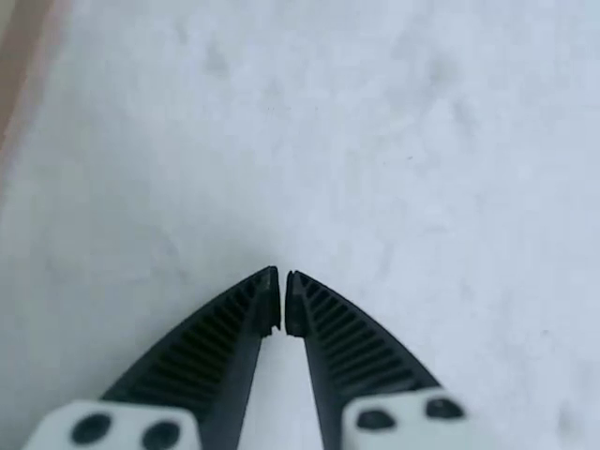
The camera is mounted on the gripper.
The z-distance from the camera to the spot at x=560, y=52 is 148 mm.
The spot at x=558, y=379 appears at a camera distance of 142 mm.
In this image, the depth of the spot at x=563, y=89 is roughly 147 mm.
Judging by eye, the spot at x=560, y=339 is 142 mm from the camera.
